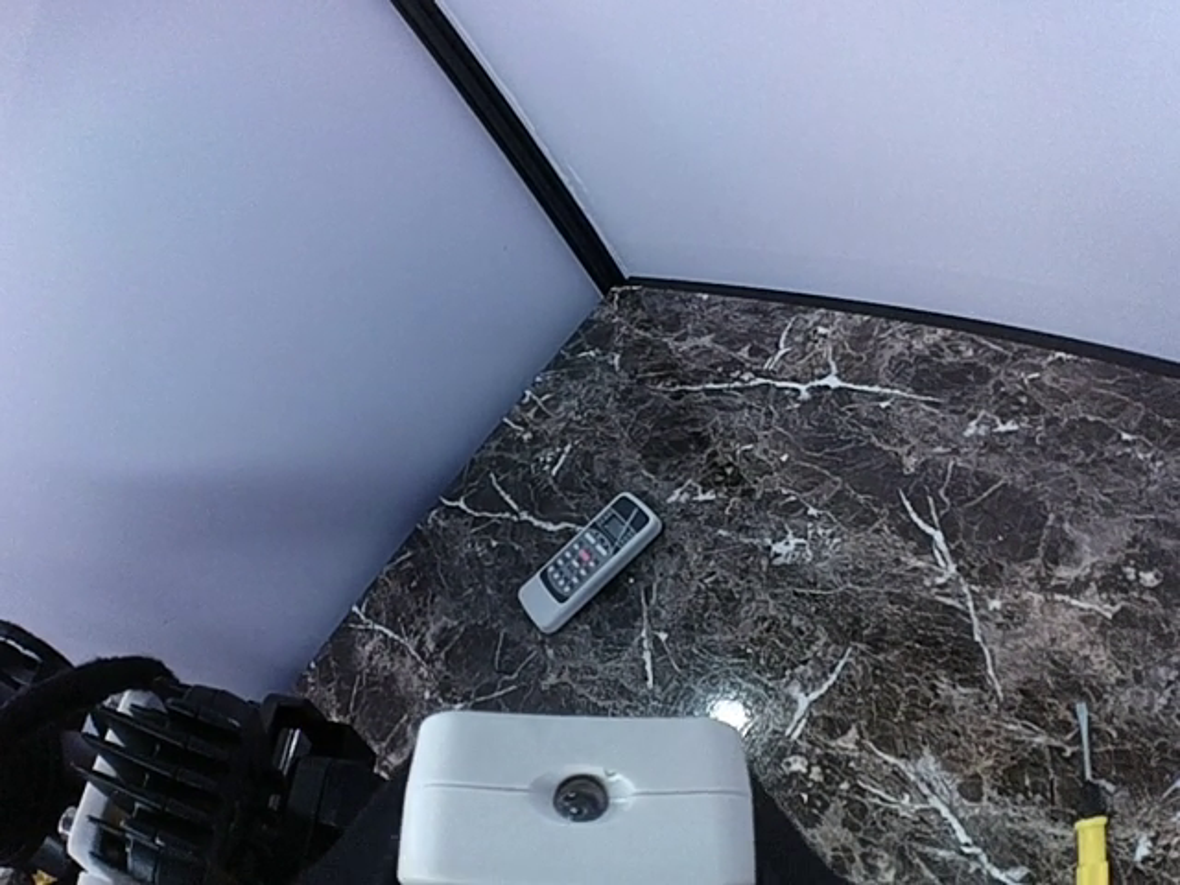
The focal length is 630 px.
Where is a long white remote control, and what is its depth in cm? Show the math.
Location: (616, 535)
Edges: (531, 616), (646, 507)
Apparent size = sqrt((646 - 531)^2 + (616 - 507)^2) = 158 px
Actual size: about 13.2 cm
Depth = focal length * actual size / apparent size = 630 * 13.2 / 158 = 52.6 cm
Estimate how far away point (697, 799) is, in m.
0.068
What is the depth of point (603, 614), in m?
0.493
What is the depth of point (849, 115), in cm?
41.4
